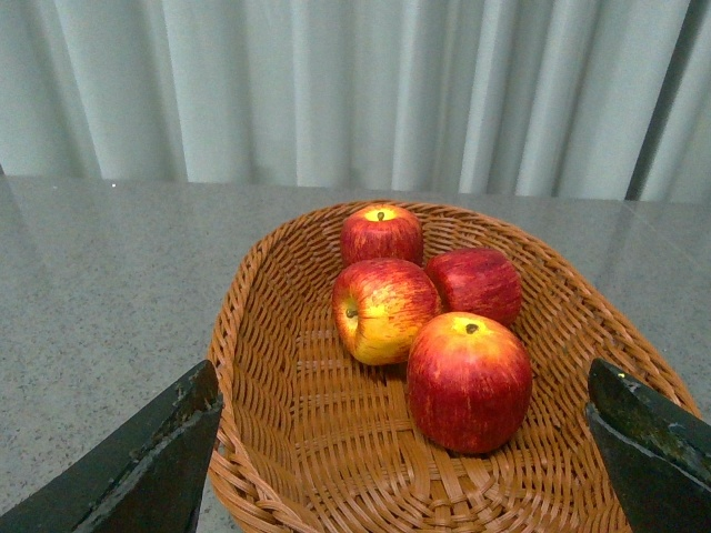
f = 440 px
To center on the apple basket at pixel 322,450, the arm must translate left.
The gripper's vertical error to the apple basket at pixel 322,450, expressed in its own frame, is 14 cm down.
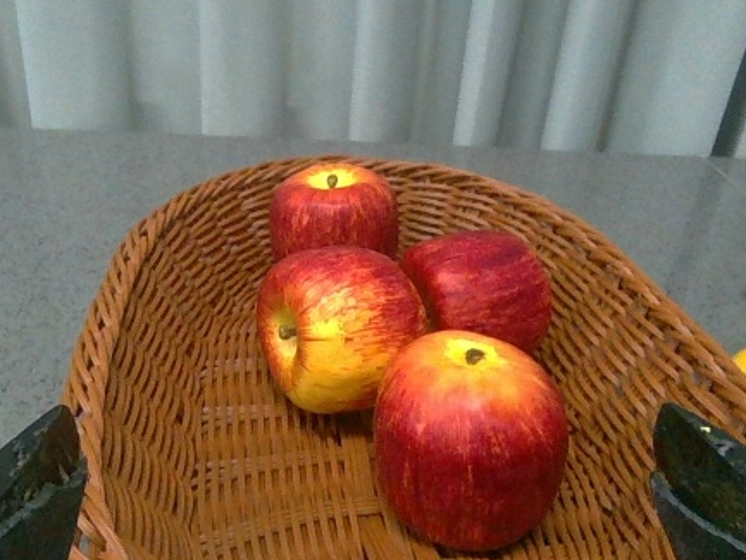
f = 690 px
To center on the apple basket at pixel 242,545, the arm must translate left.
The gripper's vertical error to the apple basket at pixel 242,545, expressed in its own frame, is 14 cm down.
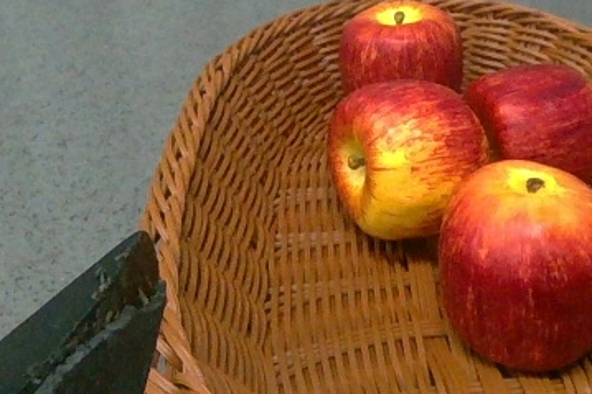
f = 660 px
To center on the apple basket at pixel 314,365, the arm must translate left.
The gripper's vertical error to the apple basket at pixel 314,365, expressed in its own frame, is 14 cm down.
